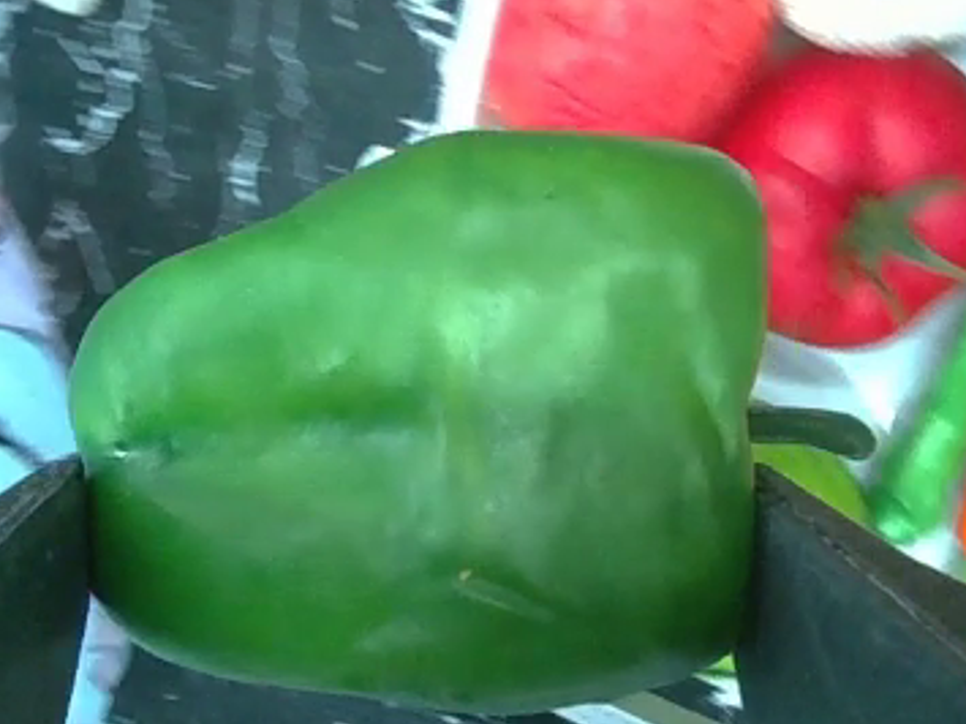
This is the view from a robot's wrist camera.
The real width of the green bell pepper seen at (428, 404) is roughly 7.6 centimeters.
